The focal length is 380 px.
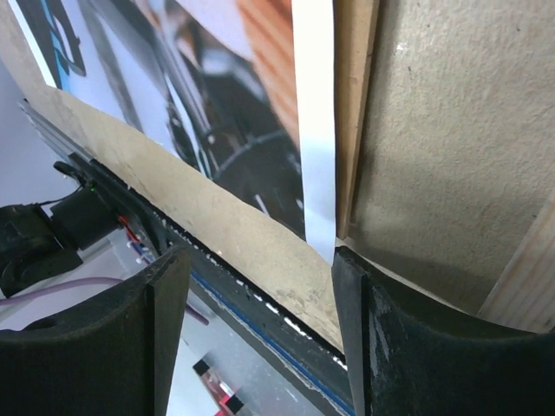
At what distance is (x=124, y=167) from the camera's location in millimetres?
350

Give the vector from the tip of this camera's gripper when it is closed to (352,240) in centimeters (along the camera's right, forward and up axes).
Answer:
(3.6, -0.1, 0.5)

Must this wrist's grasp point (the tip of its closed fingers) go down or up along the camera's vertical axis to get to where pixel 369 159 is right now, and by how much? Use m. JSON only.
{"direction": "up", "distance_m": 0.032}

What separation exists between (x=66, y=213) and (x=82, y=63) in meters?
0.215

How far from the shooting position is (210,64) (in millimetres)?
142

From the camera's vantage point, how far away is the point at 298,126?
125 millimetres

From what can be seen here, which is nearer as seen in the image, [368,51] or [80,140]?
[368,51]

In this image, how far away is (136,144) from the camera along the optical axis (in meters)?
0.280

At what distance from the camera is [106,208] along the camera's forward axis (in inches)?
16.89

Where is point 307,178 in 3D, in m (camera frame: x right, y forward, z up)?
(0.011, 0.139, 0.011)

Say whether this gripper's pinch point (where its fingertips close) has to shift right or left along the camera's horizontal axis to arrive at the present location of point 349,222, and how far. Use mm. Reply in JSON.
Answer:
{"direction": "right", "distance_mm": 34}

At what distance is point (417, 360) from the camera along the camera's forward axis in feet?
0.219

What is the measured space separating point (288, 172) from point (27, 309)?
0.643 meters

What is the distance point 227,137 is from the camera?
166mm

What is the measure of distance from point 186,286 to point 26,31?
299 mm

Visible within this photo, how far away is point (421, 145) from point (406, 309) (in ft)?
0.139

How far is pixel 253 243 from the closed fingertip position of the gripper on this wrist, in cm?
7.7

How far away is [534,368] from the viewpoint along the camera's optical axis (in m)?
0.043

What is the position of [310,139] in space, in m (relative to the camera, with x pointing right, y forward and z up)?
(0.011, 0.125, 0.023)

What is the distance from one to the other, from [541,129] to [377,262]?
7.9 cm

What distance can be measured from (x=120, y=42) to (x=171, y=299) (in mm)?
142

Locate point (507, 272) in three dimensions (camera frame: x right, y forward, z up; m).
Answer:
(0.061, 0.101, -0.017)

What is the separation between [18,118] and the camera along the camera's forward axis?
1.941 feet

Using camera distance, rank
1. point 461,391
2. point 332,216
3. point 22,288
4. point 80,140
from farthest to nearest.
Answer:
point 80,140
point 22,288
point 332,216
point 461,391

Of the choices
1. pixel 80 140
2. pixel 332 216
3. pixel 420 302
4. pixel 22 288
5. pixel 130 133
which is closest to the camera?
pixel 420 302

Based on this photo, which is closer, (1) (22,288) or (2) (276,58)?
(2) (276,58)
